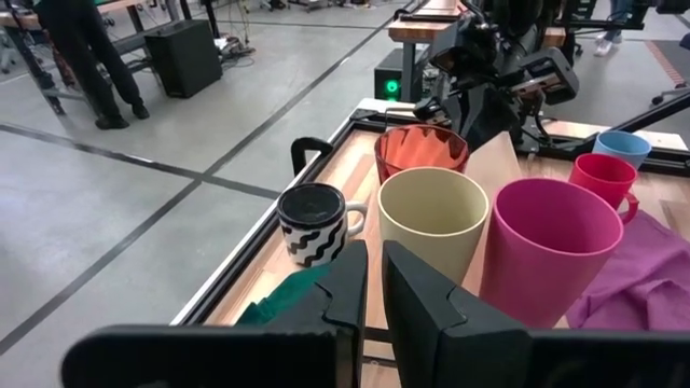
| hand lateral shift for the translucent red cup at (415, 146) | Right 6 centimetres |
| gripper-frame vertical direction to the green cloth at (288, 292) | Down |
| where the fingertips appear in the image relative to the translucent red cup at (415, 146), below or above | Below |
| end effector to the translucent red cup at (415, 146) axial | 26 centimetres |
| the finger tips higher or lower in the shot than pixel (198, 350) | Higher |
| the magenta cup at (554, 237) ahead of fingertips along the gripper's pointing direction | 14 centimetres |
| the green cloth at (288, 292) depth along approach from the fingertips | 28 centimetres |
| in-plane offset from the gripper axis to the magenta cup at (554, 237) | Right 15 centimetres; down 6 centimetres |
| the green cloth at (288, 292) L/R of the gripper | Left |
